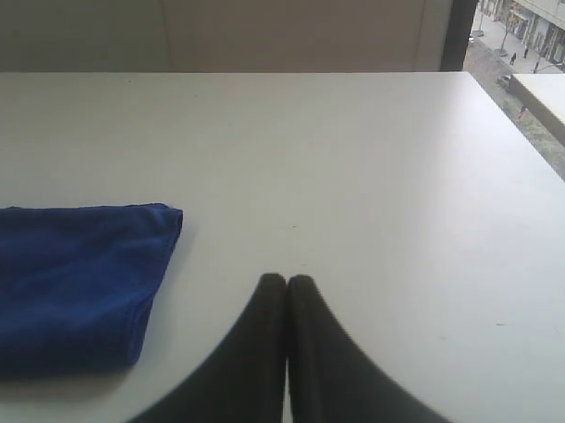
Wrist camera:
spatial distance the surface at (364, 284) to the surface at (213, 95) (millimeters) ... 403
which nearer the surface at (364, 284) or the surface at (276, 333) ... surface at (276, 333)
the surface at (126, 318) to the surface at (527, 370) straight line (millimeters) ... 254
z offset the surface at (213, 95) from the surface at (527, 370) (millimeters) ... 355
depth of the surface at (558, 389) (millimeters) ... 280
